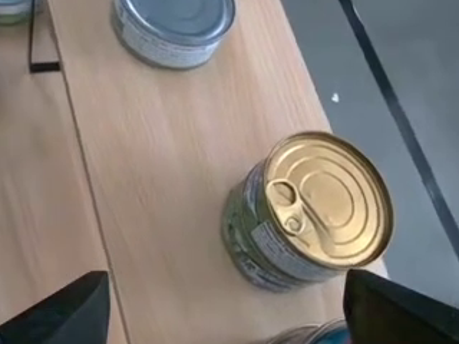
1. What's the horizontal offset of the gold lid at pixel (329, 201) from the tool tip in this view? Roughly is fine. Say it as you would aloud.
Right: three inches
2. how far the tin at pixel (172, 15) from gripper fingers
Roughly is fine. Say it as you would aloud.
Ten inches
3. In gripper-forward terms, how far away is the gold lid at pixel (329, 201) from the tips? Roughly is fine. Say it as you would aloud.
Six inches
